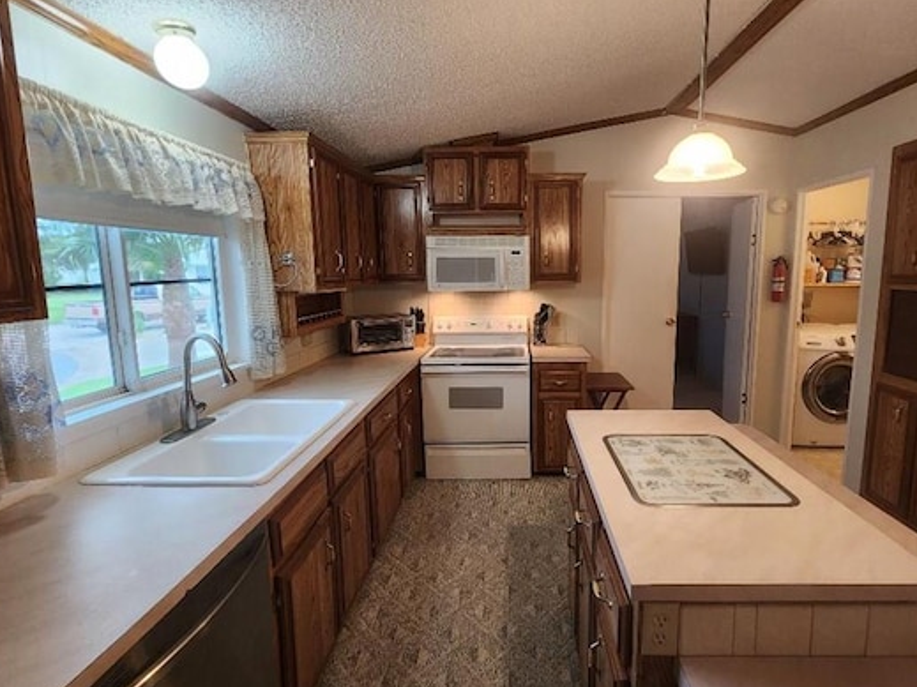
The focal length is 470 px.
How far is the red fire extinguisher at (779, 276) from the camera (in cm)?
357.2
